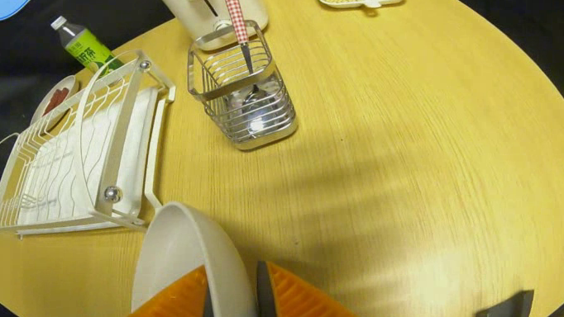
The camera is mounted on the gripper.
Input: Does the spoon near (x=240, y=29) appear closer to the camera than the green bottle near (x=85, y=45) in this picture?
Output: Yes
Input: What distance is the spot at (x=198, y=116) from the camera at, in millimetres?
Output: The depth is 321 millimetres.
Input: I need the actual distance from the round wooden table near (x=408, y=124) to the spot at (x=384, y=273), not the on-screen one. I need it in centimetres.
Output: That's roughly 14.8 centimetres.
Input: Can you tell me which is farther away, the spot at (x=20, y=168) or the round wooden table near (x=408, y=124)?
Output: I think the spot at (x=20, y=168).
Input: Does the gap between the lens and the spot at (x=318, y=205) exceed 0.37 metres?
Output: No
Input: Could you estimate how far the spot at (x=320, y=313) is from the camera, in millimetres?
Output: Maybe 90 millimetres.
